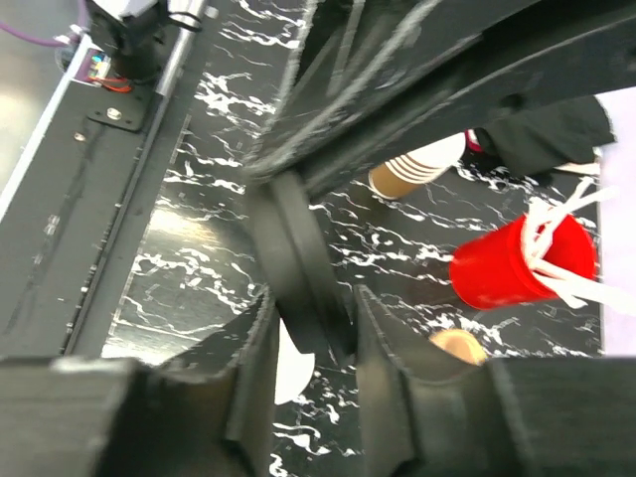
Input: Need to know the nearer one: the point at [530, 267] or the black lid at pixel [298, 248].
Output: The black lid at pixel [298, 248]
Input: Quick one: depth of the point at [393, 167]? Round it. Write numbers in words.
Output: Fifty centimetres
Input: Estimate the distance between the camera and the point at [192, 121]. Round it. Write numbers in words.
Output: Fifty-six centimetres
